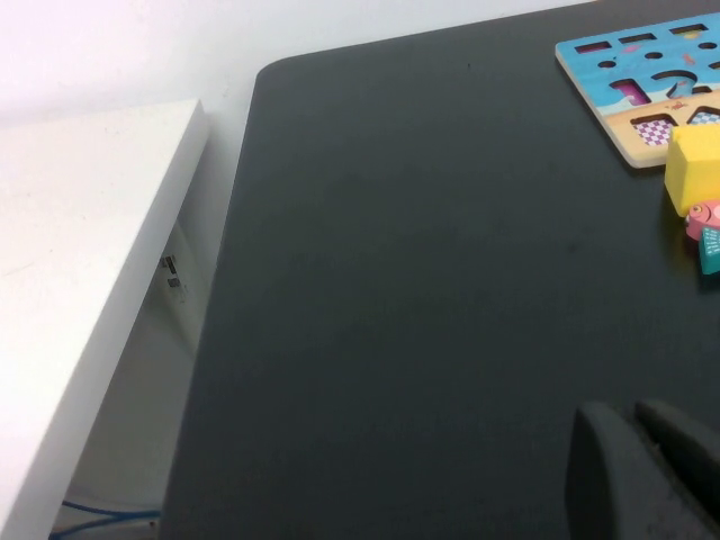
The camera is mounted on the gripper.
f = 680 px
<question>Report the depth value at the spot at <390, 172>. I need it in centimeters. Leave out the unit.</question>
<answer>45.6</answer>
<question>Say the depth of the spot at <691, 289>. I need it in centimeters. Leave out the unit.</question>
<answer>32.7</answer>
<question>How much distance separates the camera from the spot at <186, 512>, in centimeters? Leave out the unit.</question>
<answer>28.0</answer>
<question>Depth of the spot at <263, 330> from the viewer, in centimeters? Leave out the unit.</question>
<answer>35.6</answer>
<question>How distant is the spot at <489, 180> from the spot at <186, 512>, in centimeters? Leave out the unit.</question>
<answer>26.3</answer>
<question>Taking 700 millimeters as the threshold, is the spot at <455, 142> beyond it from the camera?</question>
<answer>no</answer>
